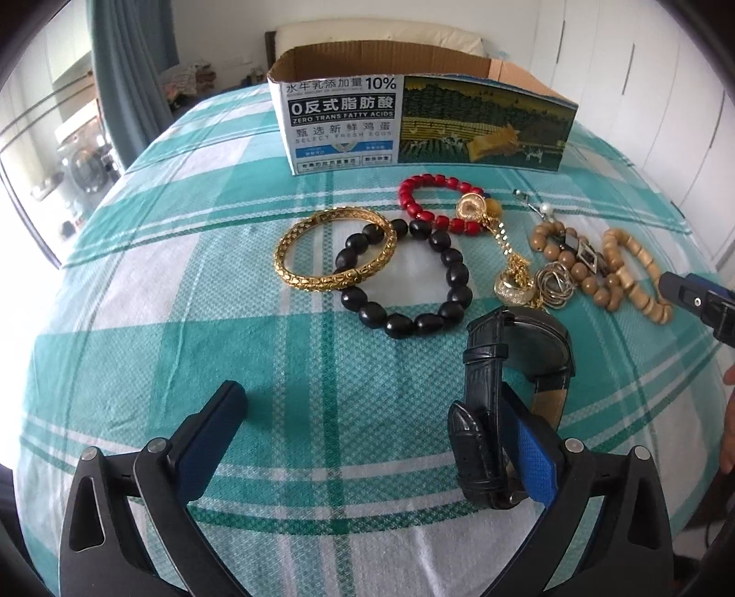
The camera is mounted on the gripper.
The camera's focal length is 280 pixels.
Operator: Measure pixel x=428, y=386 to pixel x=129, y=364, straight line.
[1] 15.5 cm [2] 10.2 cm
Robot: 1
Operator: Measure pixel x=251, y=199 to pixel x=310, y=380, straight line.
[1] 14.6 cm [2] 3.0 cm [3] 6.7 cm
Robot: 1
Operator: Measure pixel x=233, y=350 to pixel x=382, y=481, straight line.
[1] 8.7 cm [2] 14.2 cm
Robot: 1
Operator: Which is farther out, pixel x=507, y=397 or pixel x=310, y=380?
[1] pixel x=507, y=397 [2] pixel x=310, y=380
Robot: 2
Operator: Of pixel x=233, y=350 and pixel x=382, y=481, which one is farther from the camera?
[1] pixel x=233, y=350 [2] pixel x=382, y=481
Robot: 1
